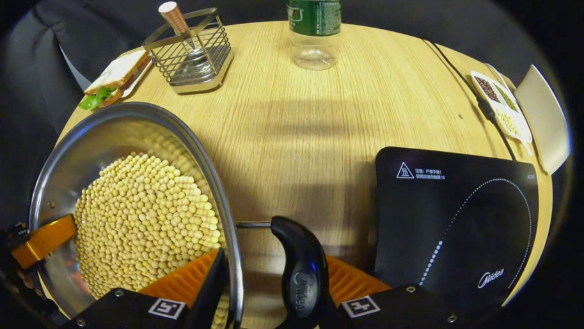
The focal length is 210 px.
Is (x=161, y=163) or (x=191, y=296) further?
(x=161, y=163)

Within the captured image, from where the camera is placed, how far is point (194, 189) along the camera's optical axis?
0.157m

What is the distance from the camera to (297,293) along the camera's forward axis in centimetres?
7.9

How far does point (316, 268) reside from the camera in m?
0.089

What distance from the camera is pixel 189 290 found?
0.072m

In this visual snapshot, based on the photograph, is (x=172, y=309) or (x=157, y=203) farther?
(x=157, y=203)

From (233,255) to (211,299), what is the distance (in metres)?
0.029

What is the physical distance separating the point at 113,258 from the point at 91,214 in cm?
7.2

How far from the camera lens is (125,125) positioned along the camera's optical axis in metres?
0.140

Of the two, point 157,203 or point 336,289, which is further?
point 157,203

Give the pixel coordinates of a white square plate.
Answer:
(545, 118)

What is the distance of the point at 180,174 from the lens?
16.6cm

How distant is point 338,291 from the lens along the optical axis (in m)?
0.079

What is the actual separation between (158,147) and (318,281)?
176 millimetres

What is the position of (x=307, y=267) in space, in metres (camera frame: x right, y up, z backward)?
(0.009, -0.057, -0.089)

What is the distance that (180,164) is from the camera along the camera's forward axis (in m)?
0.161

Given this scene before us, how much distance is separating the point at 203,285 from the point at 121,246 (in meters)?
0.135

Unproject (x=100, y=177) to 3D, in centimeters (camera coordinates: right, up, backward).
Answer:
(-22.3, -1.8, -16.2)
